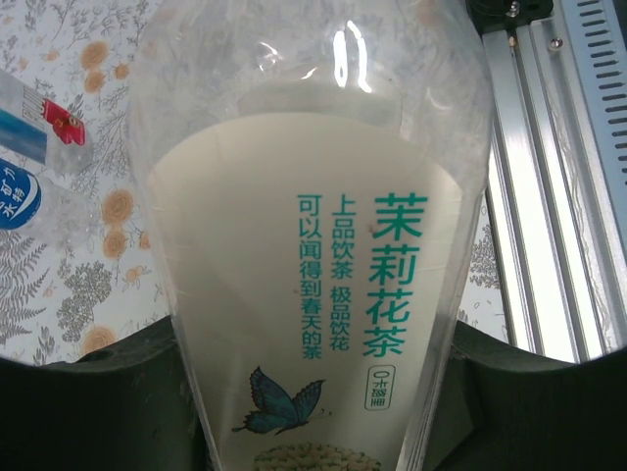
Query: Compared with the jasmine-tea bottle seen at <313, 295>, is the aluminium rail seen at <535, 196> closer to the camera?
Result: No.
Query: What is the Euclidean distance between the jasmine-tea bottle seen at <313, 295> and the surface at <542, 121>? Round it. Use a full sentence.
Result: In the real scene, the jasmine-tea bottle seen at <313, 295> and the surface at <542, 121> are separated by 0.36 m, point to point.
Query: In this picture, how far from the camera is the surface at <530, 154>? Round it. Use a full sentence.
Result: The range from the camera to the surface at <530, 154> is 0.33 m.
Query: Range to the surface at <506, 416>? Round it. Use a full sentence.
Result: The surface at <506, 416> has a depth from the camera of 0.05 m.
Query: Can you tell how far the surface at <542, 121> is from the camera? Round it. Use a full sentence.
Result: The surface at <542, 121> appears at a camera distance of 0.33 m.
